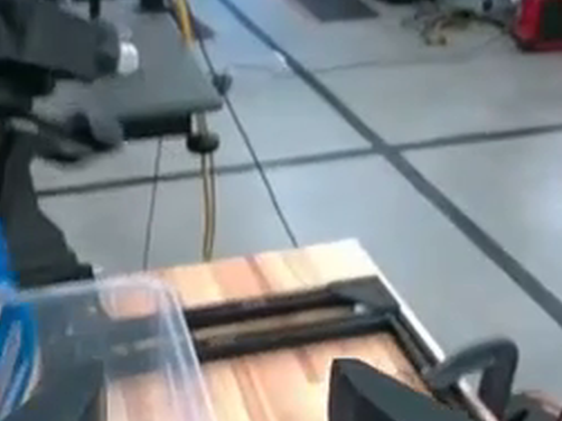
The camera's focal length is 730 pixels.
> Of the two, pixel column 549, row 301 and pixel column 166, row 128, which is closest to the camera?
Pixel column 166, row 128.
